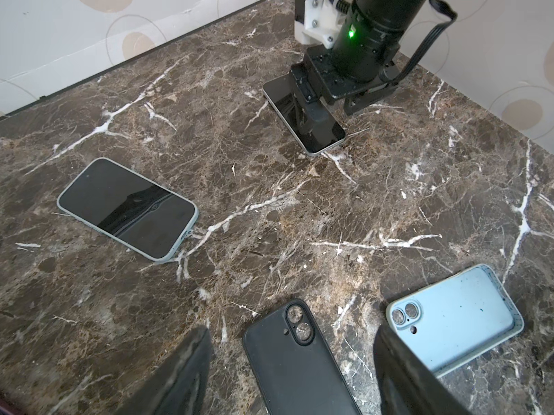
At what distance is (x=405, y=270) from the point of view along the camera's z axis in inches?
10.71

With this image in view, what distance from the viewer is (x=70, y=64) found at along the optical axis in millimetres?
388

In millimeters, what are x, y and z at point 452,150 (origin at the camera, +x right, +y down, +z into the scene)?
(275, -84, 347)

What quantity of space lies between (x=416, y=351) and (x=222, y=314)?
8.18 inches

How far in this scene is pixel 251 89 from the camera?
38.4 centimetres

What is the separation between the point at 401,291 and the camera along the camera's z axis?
0.26 metres

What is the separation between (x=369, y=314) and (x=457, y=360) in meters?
0.10

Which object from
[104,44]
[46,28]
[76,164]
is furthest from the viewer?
[104,44]

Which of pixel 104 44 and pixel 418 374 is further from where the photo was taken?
pixel 104 44

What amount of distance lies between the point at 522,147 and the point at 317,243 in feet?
1.26

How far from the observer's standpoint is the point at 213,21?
1.519ft

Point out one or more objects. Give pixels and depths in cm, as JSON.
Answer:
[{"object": "black phone case", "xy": [293, 370], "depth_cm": 22.8}]

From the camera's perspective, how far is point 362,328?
0.809 ft

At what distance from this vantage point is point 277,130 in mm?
352

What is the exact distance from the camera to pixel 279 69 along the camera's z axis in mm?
406

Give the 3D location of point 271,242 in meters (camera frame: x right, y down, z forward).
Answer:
(-0.006, 0.040, 0.283)

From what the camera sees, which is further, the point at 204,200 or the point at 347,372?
the point at 204,200

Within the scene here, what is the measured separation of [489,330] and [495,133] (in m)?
0.30
